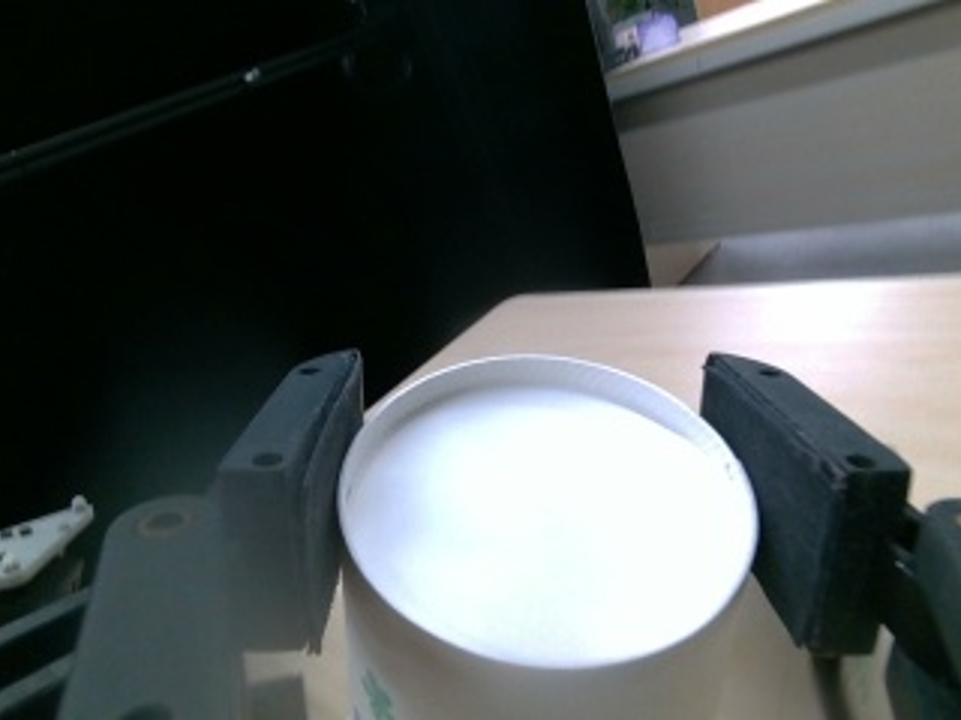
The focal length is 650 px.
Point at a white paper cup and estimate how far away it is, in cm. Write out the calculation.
Position in the image: (548, 511)
Endpoints: (346, 538), (755, 538)
Span in pixels = 755 − 346 = 409 px
Actual span ≈ 5.1 cm
Depth = focal length × actual span ÷ span in pixels = 650 × 5.1 ÷ 409 = 8.1 cm
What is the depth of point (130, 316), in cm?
116.1
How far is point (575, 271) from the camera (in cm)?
146.2
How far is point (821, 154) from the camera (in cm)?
146.8
